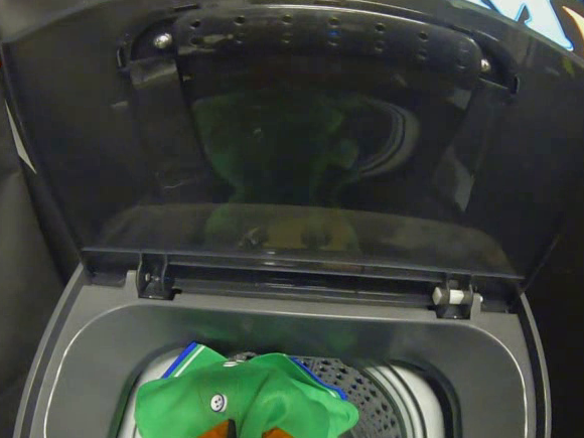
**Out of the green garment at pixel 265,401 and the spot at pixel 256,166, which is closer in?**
The green garment at pixel 265,401

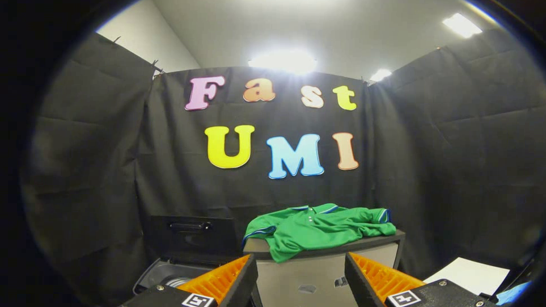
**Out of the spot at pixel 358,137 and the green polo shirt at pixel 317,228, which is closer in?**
The green polo shirt at pixel 317,228

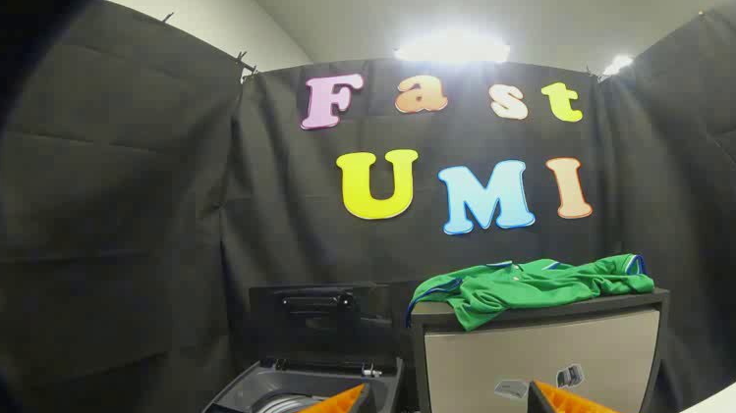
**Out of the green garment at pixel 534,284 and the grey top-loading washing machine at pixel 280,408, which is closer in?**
The green garment

